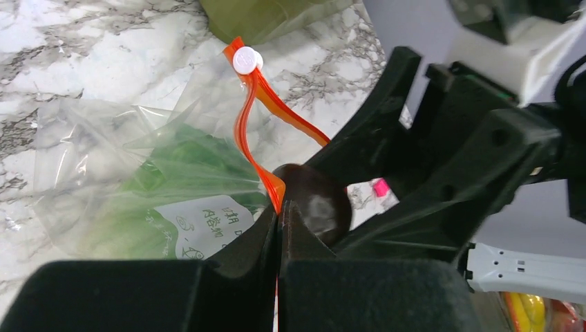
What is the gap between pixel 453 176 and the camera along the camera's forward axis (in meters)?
0.143

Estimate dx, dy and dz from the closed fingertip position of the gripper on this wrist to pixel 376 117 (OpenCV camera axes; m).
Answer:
(0.061, -0.054, 0.052)

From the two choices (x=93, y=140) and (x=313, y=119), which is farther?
(x=313, y=119)

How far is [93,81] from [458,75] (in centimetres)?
35.8

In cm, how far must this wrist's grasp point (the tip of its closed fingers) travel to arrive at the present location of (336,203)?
4.2

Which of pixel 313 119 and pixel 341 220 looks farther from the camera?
pixel 313 119

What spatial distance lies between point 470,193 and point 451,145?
43mm

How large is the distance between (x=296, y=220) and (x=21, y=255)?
0.304 metres

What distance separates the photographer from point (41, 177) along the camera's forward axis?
0.289m

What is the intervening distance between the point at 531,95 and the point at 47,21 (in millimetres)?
430

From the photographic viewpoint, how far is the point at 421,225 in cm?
16.4

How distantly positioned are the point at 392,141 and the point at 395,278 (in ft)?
0.659

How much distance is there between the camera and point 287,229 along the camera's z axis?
0.335 ft

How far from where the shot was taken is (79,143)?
1.022ft

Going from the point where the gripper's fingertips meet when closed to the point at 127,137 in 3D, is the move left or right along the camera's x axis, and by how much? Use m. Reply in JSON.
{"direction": "left", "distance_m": 0.185}

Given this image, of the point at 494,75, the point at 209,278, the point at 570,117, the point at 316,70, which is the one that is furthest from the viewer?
the point at 316,70

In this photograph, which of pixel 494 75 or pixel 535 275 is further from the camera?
pixel 535 275

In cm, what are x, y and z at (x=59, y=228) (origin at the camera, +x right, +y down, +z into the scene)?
(-23.2, 5.8, 29.1)

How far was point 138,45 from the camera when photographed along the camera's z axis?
36.4cm

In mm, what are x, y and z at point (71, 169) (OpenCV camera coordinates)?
(-230, -1, 304)

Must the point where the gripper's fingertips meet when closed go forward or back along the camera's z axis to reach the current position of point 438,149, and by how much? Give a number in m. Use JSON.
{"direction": "forward", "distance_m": 0.032}

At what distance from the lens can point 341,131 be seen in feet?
0.688

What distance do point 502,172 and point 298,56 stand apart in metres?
0.449

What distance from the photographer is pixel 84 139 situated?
316 millimetres

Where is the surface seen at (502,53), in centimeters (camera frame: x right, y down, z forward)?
(10.4, -5.8, 14.9)

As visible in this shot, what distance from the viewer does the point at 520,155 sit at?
12.2 centimetres

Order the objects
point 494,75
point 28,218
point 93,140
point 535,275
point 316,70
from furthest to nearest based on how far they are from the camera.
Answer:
point 316,70 > point 535,275 > point 93,140 > point 28,218 > point 494,75
